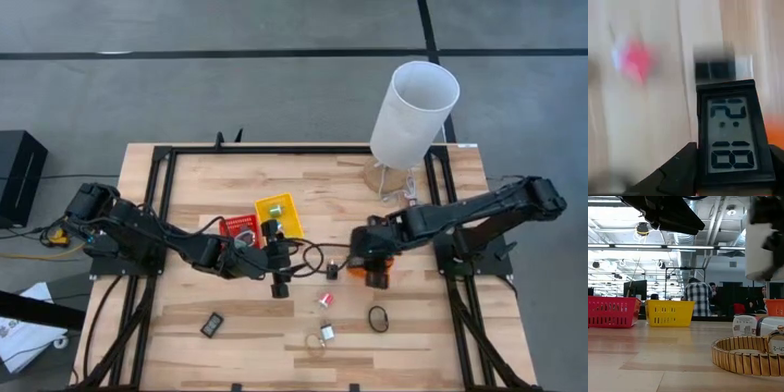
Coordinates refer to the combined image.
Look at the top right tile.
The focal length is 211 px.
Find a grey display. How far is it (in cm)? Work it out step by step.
Position in the image: (731, 145)
Edges: (699, 139), (765, 137)
Apparent span = √((765 − 699)² + (139 − 137)²) = 66 px
Physical span ≈ 3.1 cm
Distance from the camera = focal length × physical span ÷ apparent span = 211 × 3.1 ÷ 66 = 9.9 cm
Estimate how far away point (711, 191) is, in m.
0.087
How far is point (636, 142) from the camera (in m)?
0.230
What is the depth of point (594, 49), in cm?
23.3
